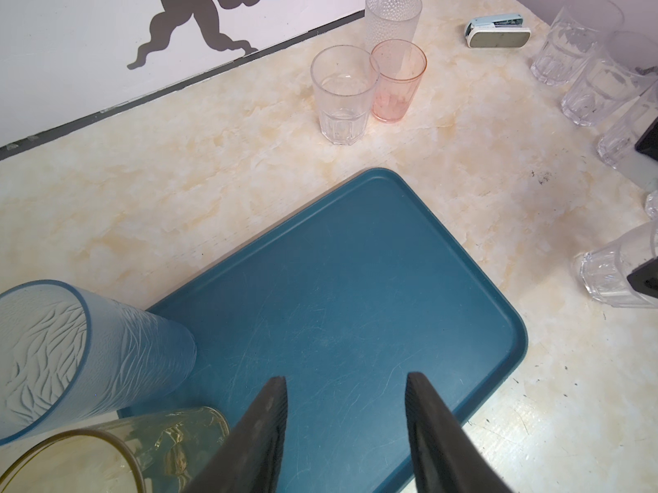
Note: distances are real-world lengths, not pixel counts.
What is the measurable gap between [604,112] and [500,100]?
139mm

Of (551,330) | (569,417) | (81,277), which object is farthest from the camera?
(81,277)

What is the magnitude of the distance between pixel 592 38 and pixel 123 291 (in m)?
0.694

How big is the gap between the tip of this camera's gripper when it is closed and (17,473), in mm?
181

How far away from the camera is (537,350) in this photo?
0.296 meters

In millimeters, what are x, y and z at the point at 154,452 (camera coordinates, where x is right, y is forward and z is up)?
(-98, 167, -108)

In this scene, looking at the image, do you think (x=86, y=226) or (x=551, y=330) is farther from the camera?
(x=86, y=226)

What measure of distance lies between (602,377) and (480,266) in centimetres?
16.0

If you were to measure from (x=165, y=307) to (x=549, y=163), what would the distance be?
0.531m

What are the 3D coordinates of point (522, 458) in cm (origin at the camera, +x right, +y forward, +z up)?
(18.8, 26.5, -19.2)

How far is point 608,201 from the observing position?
354 mm

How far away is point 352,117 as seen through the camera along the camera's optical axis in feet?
1.117

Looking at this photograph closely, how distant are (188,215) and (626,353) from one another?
53.4 cm

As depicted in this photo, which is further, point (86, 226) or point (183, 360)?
point (86, 226)

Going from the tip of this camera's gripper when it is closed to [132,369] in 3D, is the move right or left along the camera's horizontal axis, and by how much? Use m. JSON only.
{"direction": "left", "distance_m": 0.142}

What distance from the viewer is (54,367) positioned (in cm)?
22.6

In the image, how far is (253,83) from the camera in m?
0.437

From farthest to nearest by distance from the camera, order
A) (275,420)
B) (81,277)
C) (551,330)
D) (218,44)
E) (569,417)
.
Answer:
(218,44) → (81,277) → (551,330) → (569,417) → (275,420)

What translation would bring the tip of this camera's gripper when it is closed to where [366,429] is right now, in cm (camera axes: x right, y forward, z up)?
(3.3, 17.6, -11.9)

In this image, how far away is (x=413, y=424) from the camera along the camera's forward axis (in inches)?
3.45

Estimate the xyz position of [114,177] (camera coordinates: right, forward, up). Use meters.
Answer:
(-0.284, 0.380, 0.087)

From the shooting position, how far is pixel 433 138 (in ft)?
1.296

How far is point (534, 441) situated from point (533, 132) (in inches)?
15.00

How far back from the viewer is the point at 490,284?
0.308 meters

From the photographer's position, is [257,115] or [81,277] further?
[257,115]

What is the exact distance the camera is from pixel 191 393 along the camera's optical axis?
0.943ft

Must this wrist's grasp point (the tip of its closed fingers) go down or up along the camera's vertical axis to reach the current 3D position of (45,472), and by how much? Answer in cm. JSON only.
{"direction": "down", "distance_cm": 6.9}
